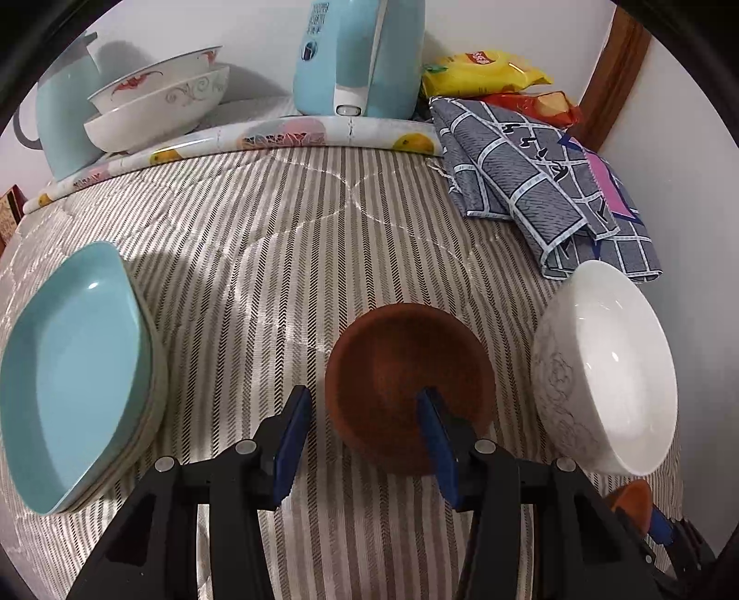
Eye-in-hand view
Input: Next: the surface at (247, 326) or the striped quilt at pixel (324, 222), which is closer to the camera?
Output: The surface at (247, 326).
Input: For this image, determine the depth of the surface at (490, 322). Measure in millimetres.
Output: Approx. 161 mm.
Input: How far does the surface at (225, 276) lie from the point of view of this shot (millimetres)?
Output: Approx. 154 mm.
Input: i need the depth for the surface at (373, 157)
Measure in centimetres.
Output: Approx. 22.8 cm.
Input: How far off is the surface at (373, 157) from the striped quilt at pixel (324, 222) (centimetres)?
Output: Approx. 10.1 cm.
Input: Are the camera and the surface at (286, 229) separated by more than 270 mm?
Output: No.
